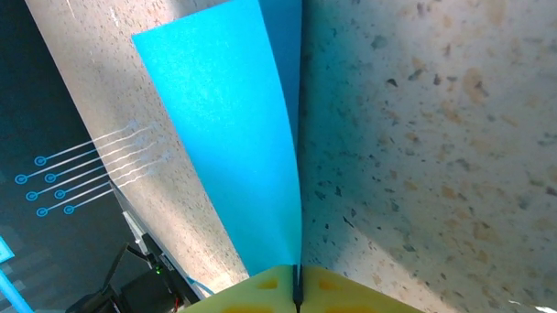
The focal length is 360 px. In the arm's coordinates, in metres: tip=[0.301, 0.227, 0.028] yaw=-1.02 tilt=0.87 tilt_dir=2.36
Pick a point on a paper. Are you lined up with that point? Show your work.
Paper: at (223, 65)
Going straight down, the gripper lands at: (358, 239)
Gap right in the image ≈ -0.041 m
Gap up in the image ≈ 0.045 m
Image right, in the arm's axes = (cos(yaw), sin(yaw)) = (cos(-1.02), sin(-1.02)) = (0.523, -0.852)
Image up, in the arm's axes = (-sin(yaw), cos(yaw)) = (0.852, 0.523)
Move = gap right · image right + gap up · image up = -0.041 · (0.523, -0.852) + 0.045 · (0.852, 0.523) = (0.017, 0.058) m
New position = tip + move = (0.301, 0.227) + (0.017, 0.058) = (0.318, 0.285) m
Distance to move = √(0.017² + 0.058²) = 0.060 m
Lined up (within 0.02 m)? 0.060 ≥ 0.02, so no
